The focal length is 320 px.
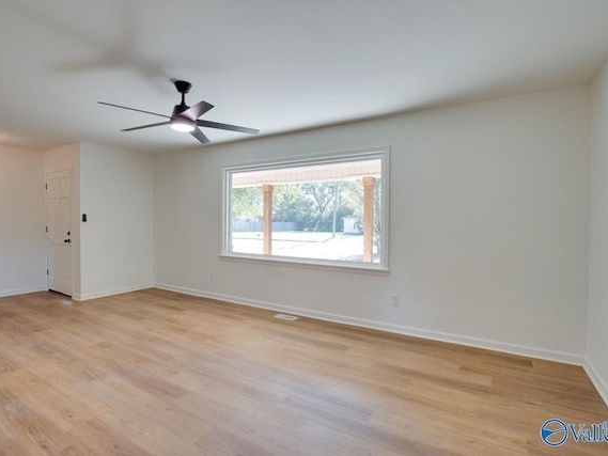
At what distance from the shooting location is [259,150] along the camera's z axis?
15.9 ft

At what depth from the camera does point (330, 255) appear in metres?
4.44

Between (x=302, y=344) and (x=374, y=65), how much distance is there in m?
2.75

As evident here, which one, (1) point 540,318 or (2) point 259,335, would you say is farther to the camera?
(2) point 259,335

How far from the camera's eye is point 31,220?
571 centimetres

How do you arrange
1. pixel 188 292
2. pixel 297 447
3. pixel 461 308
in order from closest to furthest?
pixel 297 447 → pixel 461 308 → pixel 188 292

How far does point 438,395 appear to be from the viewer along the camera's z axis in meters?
2.44

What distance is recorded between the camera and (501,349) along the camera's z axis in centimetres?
322

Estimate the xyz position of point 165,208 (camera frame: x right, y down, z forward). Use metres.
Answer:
(-2.62, -0.36, 6.02)

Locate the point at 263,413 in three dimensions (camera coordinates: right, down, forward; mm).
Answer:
(-282, 1284, 2213)

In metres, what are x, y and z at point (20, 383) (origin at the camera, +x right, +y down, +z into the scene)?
(-2.28, 1.25, 2.56)

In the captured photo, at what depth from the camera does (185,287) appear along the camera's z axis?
574cm

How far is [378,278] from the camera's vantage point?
3.88m

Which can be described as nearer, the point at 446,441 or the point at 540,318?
the point at 446,441

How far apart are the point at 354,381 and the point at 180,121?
2708 mm

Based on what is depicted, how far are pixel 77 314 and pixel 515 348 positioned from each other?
17.5 feet

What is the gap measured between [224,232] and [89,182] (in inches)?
92.9

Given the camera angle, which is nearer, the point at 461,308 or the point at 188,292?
the point at 461,308

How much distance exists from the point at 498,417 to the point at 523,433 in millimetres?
170

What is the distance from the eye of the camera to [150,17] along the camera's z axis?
6.50 ft

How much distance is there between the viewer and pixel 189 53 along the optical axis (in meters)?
2.41

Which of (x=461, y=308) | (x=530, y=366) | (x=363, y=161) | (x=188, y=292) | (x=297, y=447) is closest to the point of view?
(x=297, y=447)

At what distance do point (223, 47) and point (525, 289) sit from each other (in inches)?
134
